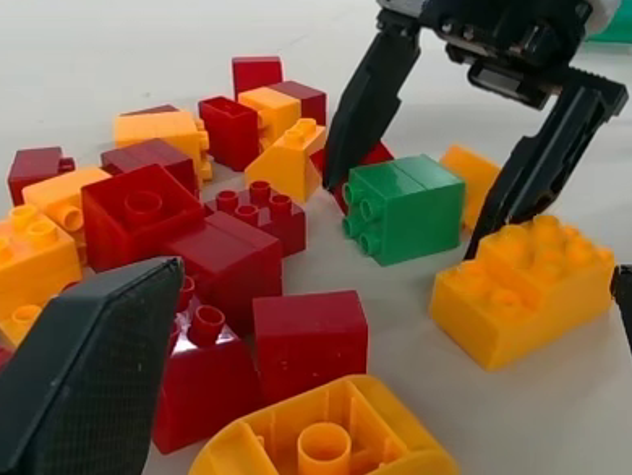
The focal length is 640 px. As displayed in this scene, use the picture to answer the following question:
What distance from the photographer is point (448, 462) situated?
0.500ft

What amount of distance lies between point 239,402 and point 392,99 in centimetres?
15.6

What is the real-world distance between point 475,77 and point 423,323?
0.337 feet

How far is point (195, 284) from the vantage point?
20.4cm

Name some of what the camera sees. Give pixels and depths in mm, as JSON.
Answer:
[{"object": "yellow-orange brick", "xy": [525, 287], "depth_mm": 204}]

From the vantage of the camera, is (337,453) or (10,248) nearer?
(337,453)

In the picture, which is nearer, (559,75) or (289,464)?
(289,464)

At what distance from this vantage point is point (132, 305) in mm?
82

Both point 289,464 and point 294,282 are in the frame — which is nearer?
point 289,464

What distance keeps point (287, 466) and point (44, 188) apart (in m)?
0.151

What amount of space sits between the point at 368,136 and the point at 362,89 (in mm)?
21

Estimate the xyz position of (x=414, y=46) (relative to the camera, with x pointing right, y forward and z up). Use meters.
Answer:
(0.042, 0.270, 0.081)

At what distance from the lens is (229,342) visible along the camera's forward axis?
17.5 cm

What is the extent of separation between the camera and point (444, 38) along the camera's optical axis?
0.771 feet

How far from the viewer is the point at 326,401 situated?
0.538 feet

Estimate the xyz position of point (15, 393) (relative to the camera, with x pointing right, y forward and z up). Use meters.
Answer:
(-0.029, 0.063, -0.015)

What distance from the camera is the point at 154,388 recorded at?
3.58 inches

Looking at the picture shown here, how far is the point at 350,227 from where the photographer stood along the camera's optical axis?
275mm
